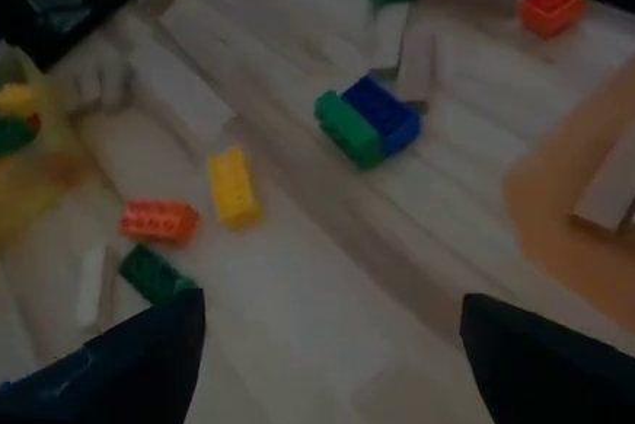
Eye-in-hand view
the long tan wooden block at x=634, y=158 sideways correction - 19cm right.
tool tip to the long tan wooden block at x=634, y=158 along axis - 18cm.
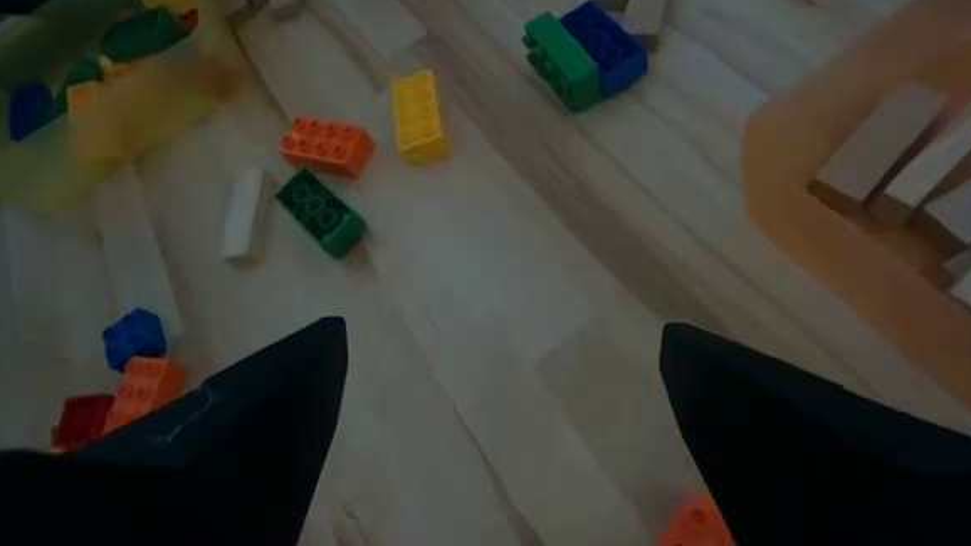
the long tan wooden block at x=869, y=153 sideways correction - 20cm right.
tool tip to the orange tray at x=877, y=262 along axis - 13cm.
